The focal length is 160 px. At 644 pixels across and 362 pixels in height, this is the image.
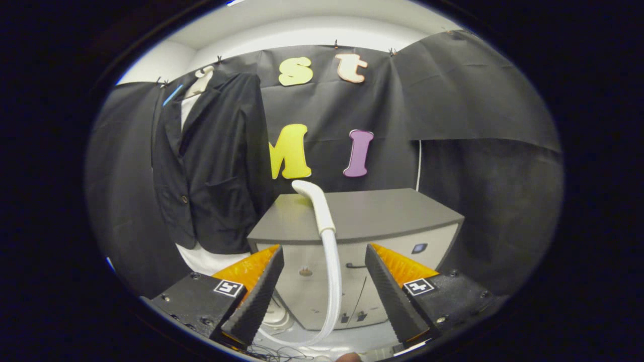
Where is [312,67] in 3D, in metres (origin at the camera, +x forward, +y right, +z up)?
(0.693, -0.081, 0.784)

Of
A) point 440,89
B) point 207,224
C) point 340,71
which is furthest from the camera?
point 340,71

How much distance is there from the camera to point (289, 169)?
2.569 feet

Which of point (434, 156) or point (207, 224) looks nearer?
point (207, 224)

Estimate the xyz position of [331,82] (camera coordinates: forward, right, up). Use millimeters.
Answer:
(728, 29, 663)

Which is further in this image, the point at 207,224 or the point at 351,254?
the point at 207,224

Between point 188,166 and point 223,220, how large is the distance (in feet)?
0.642

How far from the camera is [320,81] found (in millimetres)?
721

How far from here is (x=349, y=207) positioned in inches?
17.48

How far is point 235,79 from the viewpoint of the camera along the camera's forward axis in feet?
1.076

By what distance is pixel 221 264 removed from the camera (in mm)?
393

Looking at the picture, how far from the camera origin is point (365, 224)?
13.37 inches

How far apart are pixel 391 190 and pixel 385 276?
54.5 centimetres

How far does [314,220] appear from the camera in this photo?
0.372 meters

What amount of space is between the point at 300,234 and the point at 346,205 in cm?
18.8

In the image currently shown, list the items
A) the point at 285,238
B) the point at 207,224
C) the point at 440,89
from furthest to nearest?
1. the point at 440,89
2. the point at 207,224
3. the point at 285,238

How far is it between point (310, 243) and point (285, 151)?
58.8cm

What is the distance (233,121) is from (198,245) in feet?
1.423

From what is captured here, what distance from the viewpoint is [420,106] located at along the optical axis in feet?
2.279

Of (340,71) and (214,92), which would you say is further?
(340,71)

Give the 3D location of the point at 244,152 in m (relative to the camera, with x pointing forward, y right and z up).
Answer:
(0.364, -0.202, 0.101)

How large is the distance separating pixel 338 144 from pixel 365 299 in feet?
2.616

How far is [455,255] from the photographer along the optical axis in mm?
578
